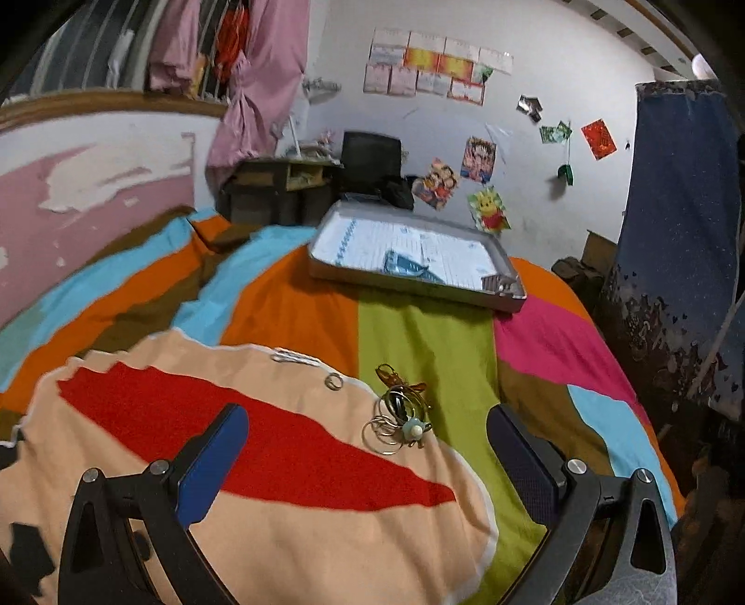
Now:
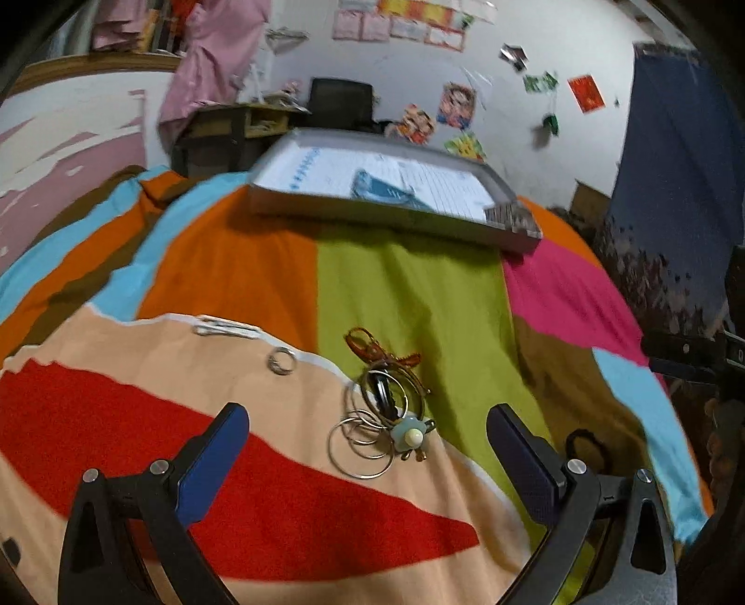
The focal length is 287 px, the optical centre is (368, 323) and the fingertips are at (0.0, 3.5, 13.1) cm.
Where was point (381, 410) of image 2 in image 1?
[397, 416]
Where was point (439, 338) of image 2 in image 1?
[439, 373]
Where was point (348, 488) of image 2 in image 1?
[373, 459]
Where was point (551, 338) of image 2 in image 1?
[529, 376]
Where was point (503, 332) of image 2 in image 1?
[489, 371]
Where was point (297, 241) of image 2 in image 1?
[344, 301]
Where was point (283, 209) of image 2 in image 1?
[333, 277]
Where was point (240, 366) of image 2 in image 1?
[307, 382]
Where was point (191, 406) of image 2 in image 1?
[275, 405]
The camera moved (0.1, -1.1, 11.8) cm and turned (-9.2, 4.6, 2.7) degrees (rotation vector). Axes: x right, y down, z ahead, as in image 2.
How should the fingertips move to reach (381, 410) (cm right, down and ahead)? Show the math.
Same point in image 1: (397, 416)
Lens distortion: small
With the camera's turn undone = (397, 416) rotated by (9.2, -4.6, -2.7) degrees = (376, 366)
Parallax in y = 366 - 410 = -44 px
Pixels from centre = 366 - 323 = 43 px
Depth = (focal length × move down - pixels from centre × move ahead) / parallax = (287 × (-1.1) - 43 × 11.8) / (-44) = (-315.7 - 507.4) / (-44) = -823.1 / (-44) = 18.7 cm
Right of the camera ≈ 0.8 cm
Down from the camera ≈ 5.9 cm
Offset = (right, down, depth) - fingertips = (0.8, 5.9, 18.7) - (0.0, 3.5, 13.1) = (0.8, 2.4, 5.6) cm
Would the fingertips close on that exact spot? no
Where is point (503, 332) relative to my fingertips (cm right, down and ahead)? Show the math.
Same point in image 1: (489, 371)
Lens distortion: small
With the camera's turn undone = (489, 371) rotated by (9.2, -4.6, -2.7) degrees = (462, 319)
Parallax in x = 462 - 503 = -41 px
Pixels from centre = 462 - 368 = 94 px
Depth = (focal length × move right - pixels from centre × move ahead) / parallax = (287 × 0.1 - 94 × 11.8) / (-41) = (28.7 - 1109.2) / (-41) = -1080.5 / (-41) = 26.4 cm
Right of the camera ≈ 13.4 cm
Down from the camera ≈ 0.9 cm
Offset = (right, down, depth) - fingertips = (13.4, 0.9, 26.4) - (0.0, 3.5, 13.1) = (13.4, -2.6, 13.3) cm
Would the fingertips close on that exact spot? no
